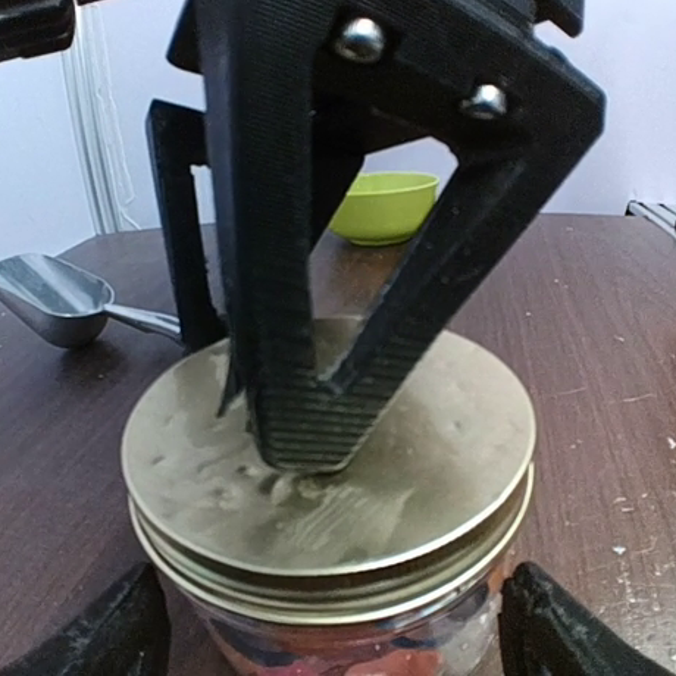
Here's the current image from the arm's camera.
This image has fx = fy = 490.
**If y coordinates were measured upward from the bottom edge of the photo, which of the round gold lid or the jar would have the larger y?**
the round gold lid

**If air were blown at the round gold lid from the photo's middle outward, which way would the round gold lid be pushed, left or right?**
right

